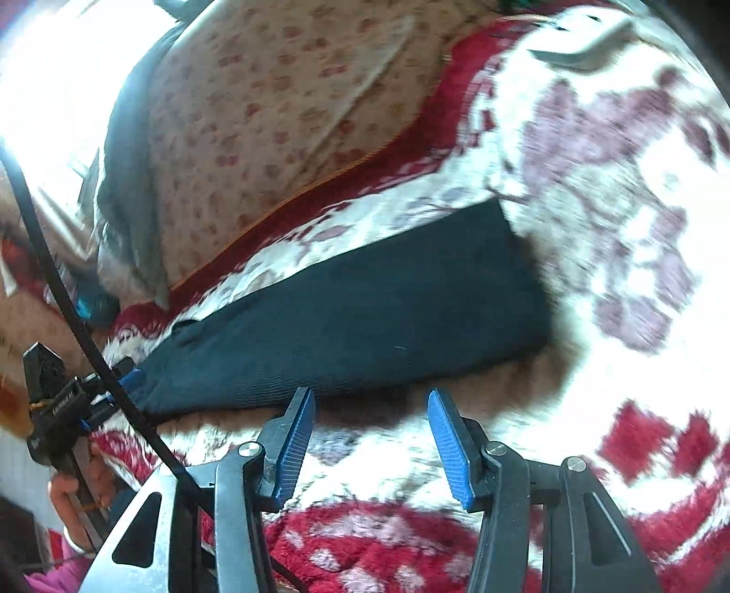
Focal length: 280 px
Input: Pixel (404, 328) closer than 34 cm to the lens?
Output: Yes
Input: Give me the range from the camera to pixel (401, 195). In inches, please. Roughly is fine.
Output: Close to 11 in.
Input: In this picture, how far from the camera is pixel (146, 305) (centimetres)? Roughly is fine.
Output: 69 cm.
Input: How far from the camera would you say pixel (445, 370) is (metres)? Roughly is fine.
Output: Depth: 0.13 m.
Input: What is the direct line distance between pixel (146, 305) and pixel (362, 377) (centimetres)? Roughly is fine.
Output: Around 89 cm, point to point.
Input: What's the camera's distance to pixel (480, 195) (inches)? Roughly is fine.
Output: 9 in from the camera.
